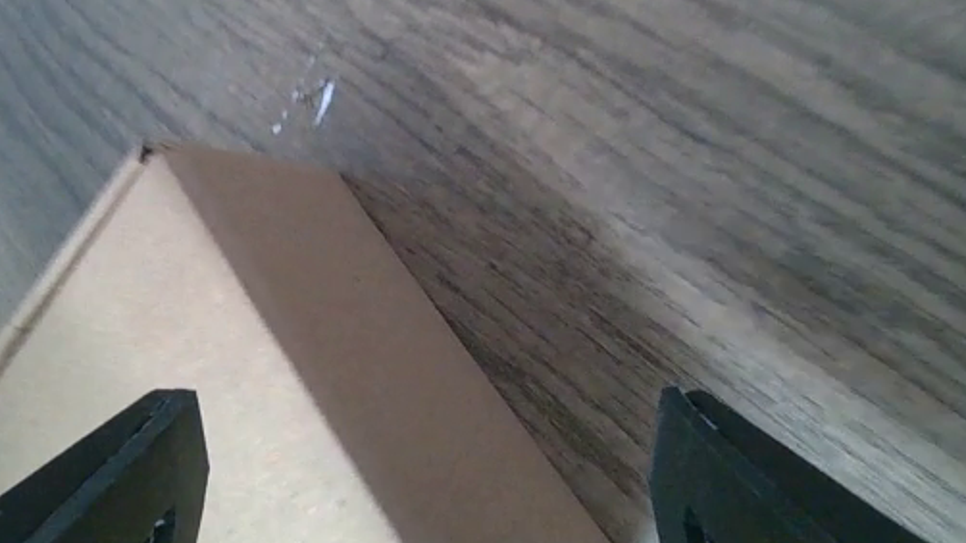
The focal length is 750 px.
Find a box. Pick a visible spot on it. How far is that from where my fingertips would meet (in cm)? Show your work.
Where the fingertips would meet: at (428, 434), depth ≈ 9.5 cm
Box: at (378, 491), depth ≈ 11.0 cm
Forward = object depth - fingertip depth = 11.0 - 9.5 = 1.5 cm
Right of the fingertips ≈ -0.7 cm
Down from the fingertips ≈ 1.4 cm
Straight-line distance = √(forward² + right² + down²) = √(1.5² + (-0.7)² + 1.4²) = 2.2 cm
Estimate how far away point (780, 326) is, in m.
0.137
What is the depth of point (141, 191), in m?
0.138
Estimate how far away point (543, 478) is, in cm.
15.0
